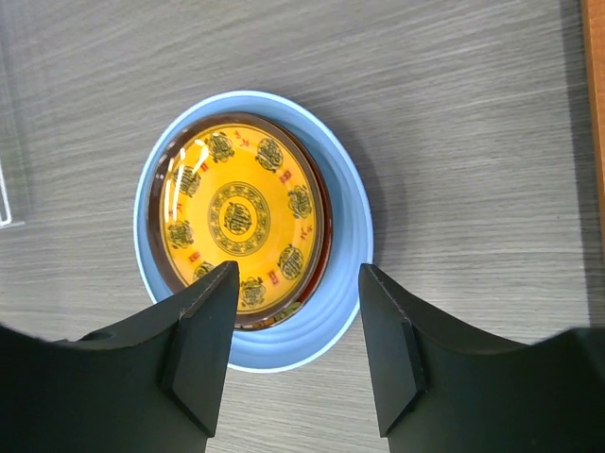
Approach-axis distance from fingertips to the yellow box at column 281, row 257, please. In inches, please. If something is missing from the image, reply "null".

null

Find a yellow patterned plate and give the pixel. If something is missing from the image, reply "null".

column 235, row 212

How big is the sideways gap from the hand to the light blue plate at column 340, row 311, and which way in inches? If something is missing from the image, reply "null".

1.1 inches to the right.

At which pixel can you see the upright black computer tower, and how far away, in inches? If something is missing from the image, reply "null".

null

